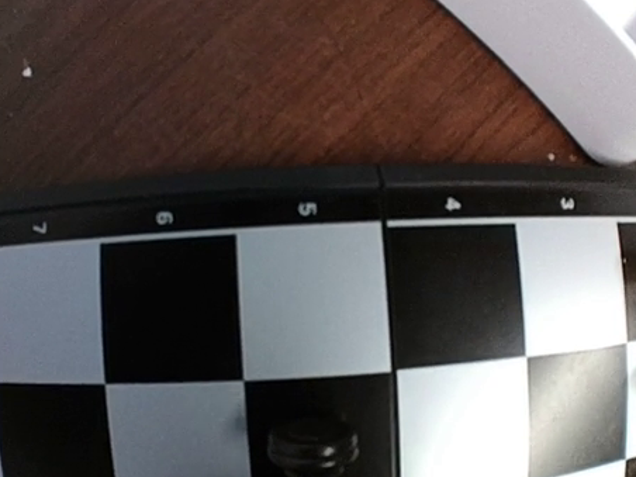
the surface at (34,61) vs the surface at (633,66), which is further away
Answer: The surface at (34,61)
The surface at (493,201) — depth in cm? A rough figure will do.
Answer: 11 cm
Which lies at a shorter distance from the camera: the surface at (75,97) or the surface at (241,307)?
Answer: The surface at (241,307)
